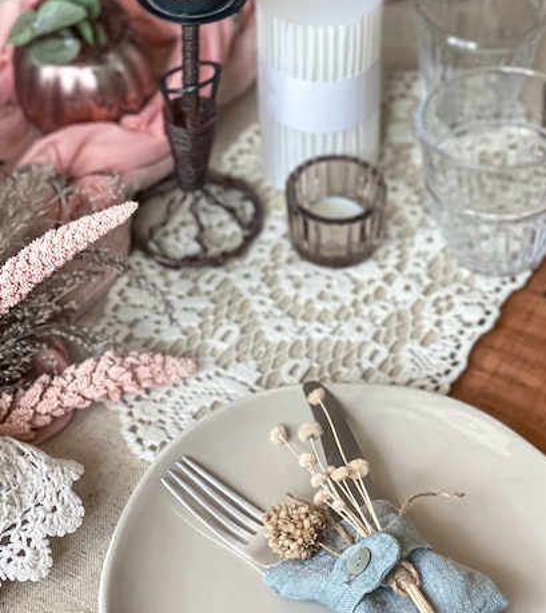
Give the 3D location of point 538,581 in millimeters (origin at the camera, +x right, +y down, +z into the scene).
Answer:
(159, 165, 680)

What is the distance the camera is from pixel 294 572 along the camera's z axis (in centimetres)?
67

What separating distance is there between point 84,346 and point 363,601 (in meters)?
0.27

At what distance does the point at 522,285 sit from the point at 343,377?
0.16m

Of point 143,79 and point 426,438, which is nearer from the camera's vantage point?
point 426,438

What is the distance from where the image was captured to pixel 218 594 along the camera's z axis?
68 centimetres

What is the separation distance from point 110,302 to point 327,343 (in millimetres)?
169

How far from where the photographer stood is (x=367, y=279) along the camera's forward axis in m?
0.88

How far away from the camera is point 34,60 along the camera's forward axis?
90 cm

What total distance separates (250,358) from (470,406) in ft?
0.55

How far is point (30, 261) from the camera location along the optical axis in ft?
2.25

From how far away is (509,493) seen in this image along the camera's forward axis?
721 millimetres

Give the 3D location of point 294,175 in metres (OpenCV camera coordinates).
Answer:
(0.02, -0.10, 0.89)

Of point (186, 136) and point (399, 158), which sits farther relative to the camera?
point (399, 158)

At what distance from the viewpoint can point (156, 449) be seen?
2.54ft

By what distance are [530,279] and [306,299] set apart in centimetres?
17

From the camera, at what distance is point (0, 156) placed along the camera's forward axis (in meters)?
0.93

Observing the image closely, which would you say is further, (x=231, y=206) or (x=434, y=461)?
(x=231, y=206)

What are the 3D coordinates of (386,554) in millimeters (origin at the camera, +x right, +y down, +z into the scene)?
(63, 138, 630)

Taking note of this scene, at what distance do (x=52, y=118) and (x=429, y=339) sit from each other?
354 mm

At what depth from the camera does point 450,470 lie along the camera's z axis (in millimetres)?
739
